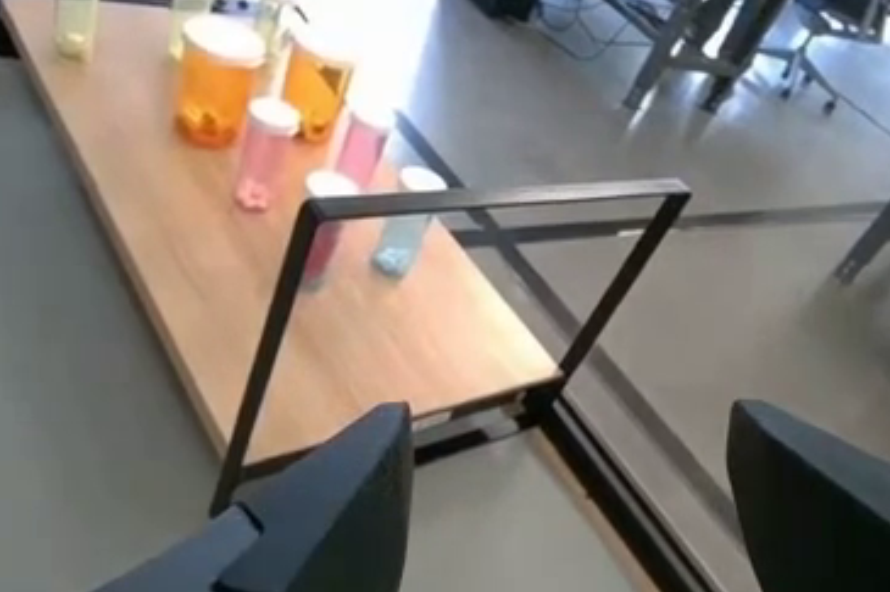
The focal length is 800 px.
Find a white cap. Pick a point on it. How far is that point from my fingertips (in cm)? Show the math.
Where the fingertips would meet: at (593, 445), depth ≈ 10.9 cm
White cap: at (218, 35), depth ≈ 45.1 cm
Ahead = object depth − fingertip depth = 45.1 − 10.9 = 34.2 cm
Right of the fingertips ≈ -18.0 cm
Down from the fingertips ≈ -17.5 cm
Total distance = √(ahead² + right² + down²) = √(34.2² + (-18.0)² + (-17.5)²) = 42.4 cm
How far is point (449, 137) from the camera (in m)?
2.568
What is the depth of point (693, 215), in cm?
283.9
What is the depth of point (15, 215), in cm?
43.8
